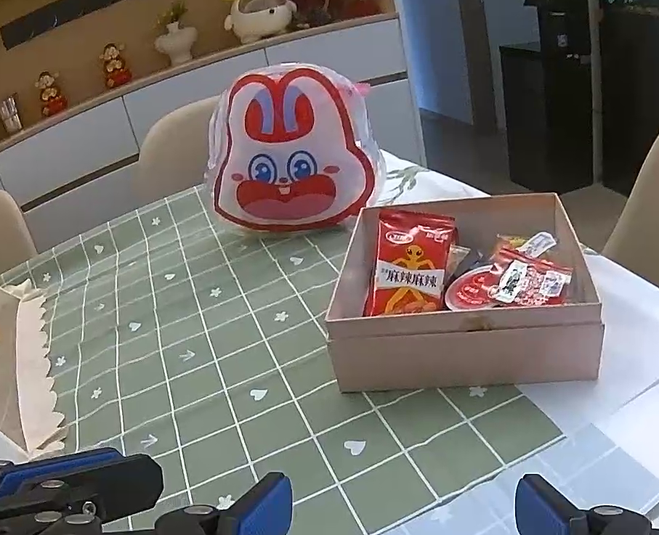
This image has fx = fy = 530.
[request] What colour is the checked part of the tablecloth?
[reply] Green with white lines
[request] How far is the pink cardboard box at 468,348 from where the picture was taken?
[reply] It's roughly 37.8 centimetres from the lens.
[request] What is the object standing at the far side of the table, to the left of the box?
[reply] It is a clear plastic bag with a big cartoon rabbit face on the front.
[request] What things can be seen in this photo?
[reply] There is a table with a checked cloth, an open box of snack packets, a clear bag with a rabbit face, some chairs, and a sideboard with ornaments and a vase.
